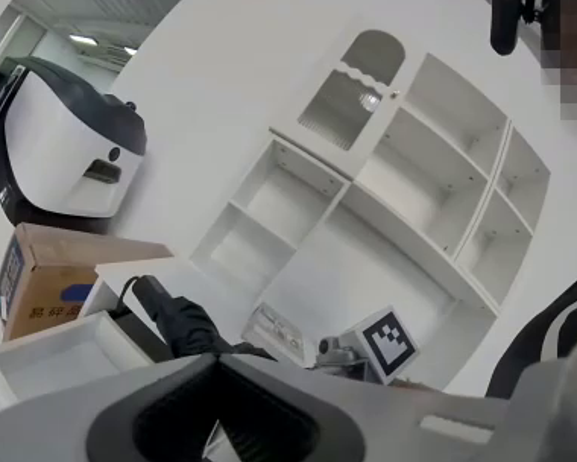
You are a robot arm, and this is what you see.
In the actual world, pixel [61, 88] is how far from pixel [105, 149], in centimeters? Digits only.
23.5
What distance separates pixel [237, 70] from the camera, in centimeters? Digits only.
101.3
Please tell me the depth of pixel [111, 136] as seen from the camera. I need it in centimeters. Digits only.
56.0
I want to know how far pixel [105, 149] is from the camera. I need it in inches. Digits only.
22.1
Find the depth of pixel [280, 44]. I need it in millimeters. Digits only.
1021
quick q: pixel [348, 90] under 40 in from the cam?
yes
